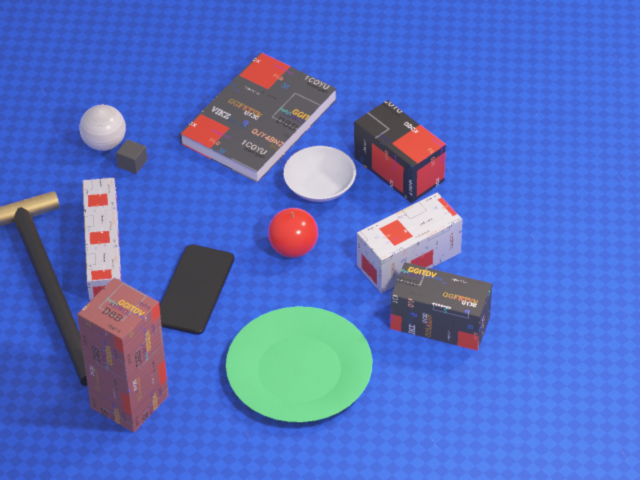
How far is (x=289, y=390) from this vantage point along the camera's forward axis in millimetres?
2963

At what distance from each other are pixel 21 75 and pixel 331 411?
31.42 inches

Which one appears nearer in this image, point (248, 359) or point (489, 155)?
point (248, 359)

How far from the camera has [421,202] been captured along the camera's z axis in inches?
121.69

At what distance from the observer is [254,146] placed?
3.23 meters

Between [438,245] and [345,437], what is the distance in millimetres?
325

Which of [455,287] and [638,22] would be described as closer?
[455,287]

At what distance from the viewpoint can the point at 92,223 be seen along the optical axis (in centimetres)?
311.3

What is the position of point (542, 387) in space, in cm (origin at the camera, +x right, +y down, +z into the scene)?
(29.5, 19.6, 296.5)

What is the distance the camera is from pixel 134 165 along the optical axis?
321.6cm

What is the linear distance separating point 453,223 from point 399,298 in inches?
6.02

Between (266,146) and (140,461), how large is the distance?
562 millimetres

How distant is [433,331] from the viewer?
3007 millimetres

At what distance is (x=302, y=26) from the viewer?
343.1cm

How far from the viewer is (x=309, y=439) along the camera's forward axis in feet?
9.56

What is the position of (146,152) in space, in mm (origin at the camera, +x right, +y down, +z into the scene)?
(-251, -127, 3234)

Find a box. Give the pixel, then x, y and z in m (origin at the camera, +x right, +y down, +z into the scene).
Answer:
[123, 354], at (-0.246, 0.144, 2.801)
